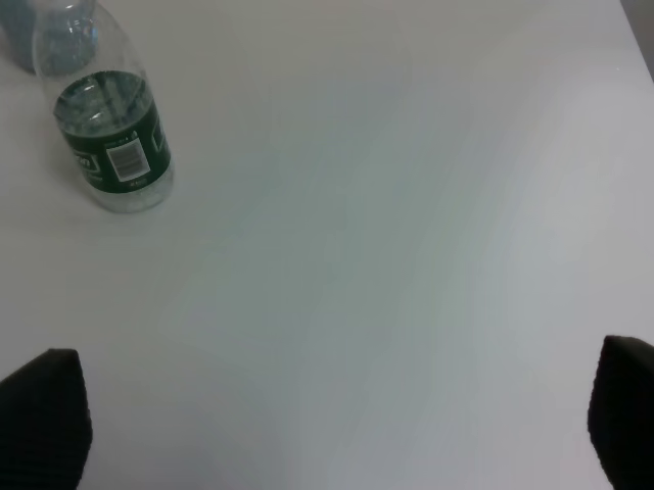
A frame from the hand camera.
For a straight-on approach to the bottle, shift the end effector 12.4 cm to the left and 0.2 cm up.
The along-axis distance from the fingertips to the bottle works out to 24.3 cm.
